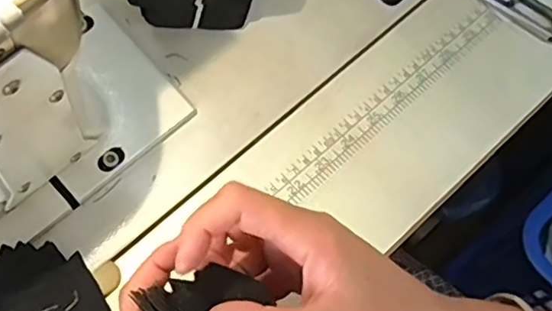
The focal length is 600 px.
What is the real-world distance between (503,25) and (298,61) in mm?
155

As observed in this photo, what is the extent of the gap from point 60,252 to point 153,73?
0.131 metres

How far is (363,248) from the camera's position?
0.290 meters

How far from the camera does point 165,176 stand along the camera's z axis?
15.08 inches

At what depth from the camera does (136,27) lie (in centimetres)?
41.1

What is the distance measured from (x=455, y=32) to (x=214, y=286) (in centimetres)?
27.9

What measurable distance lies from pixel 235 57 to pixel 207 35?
0.025 m

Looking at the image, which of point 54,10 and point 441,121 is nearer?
point 54,10

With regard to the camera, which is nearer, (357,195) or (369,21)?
(357,195)

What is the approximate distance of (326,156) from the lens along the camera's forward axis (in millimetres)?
407

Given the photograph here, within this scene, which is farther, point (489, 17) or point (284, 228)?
point (489, 17)

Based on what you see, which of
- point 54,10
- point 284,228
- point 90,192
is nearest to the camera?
point 54,10

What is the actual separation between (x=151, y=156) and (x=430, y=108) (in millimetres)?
195

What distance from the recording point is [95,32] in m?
0.397

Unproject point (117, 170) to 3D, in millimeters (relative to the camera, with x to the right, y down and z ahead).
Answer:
(-100, 9, 376)

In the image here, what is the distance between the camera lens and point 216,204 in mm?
270

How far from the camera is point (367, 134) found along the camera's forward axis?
1.368 feet

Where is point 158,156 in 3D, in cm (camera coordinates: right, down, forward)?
(-7.6, 0.0, 38.7)

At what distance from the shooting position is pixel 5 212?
1.131ft

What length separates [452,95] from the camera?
43.9cm

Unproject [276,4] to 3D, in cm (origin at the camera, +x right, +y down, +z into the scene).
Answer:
(-0.1, -10.7, 44.1)

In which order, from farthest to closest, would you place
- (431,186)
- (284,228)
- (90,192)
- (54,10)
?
(431,186) → (90,192) → (284,228) → (54,10)

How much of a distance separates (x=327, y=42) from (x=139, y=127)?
0.491ft
